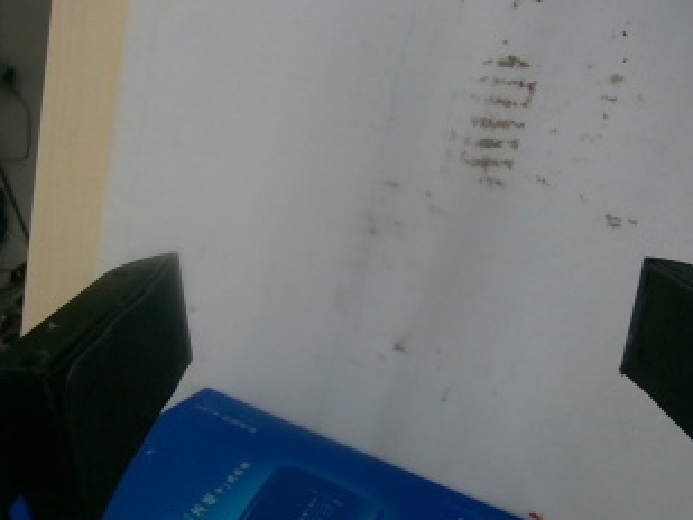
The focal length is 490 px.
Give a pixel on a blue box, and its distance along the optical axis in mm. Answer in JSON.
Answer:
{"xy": [297, 478], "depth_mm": 285}

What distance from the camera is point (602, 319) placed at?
26.9 centimetres

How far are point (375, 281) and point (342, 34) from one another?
153 mm

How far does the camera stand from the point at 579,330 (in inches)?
10.77

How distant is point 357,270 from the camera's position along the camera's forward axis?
0.311 meters

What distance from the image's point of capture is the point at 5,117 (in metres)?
1.294

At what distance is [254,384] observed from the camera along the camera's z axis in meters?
0.348

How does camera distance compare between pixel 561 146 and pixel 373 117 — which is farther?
pixel 373 117

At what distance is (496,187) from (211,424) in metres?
0.233

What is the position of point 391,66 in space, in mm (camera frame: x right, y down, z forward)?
(27, -115, 288)

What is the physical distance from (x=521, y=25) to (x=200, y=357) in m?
0.301

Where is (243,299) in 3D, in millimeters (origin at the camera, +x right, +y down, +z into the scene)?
(-72, 27, 342)

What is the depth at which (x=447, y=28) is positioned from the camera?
10.82 inches

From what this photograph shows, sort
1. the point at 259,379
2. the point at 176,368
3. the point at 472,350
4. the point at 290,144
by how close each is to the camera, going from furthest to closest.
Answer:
1. the point at 259,379
2. the point at 290,144
3. the point at 472,350
4. the point at 176,368

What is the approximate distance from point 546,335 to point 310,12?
0.791ft

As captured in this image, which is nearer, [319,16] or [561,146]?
[561,146]

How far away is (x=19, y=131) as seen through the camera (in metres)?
1.287

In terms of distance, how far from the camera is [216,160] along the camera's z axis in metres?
0.334
